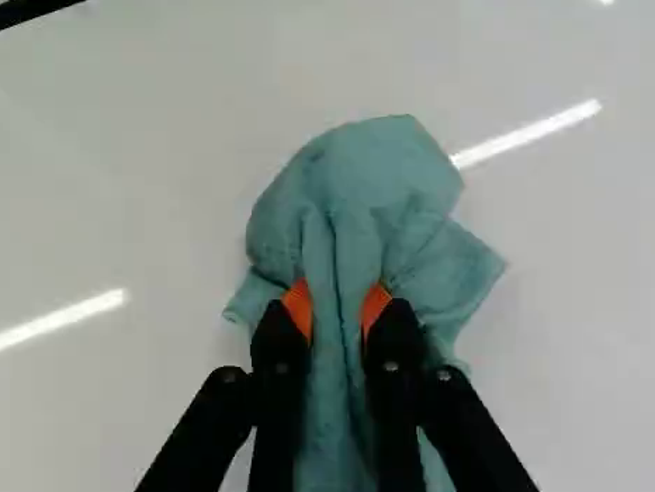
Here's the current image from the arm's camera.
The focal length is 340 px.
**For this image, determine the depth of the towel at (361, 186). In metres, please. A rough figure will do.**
0.16 metres.

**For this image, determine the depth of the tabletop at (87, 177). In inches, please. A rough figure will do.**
Around 10 inches.

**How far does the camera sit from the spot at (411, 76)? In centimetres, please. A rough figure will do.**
Roughly 27 centimetres.

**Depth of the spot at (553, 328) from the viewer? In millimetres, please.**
The depth is 204 millimetres.

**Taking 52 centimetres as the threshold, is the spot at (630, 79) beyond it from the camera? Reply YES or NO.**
NO

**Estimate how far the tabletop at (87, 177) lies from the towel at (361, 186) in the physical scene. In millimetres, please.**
Somewhere around 210 millimetres.

